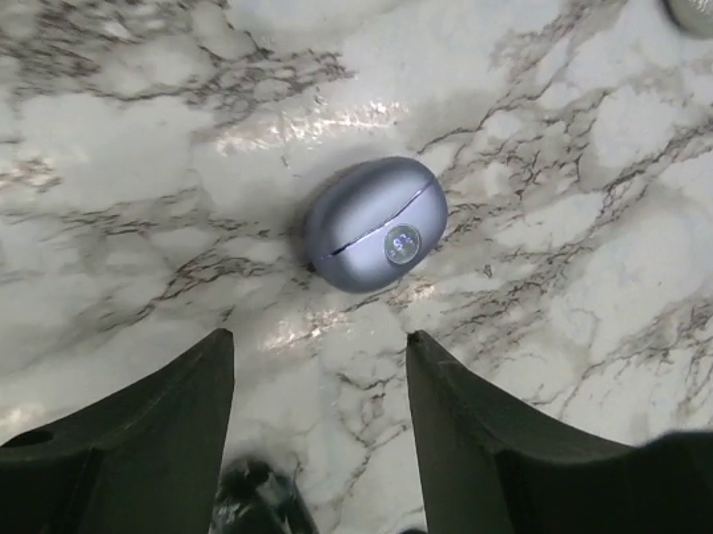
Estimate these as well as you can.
Query: the depth at point (693, 113) in cm? Number only.
Result: 31.4
Query: whats closer to the camera point (559, 179) or point (245, 457)
Result: point (245, 457)
Query: For this image, determine the depth of point (99, 199). In cm, please. Number only.
Result: 18.7
Query: Find the distance between point (467, 214) and the camera. In cm, please. Number only.
Result: 25.7
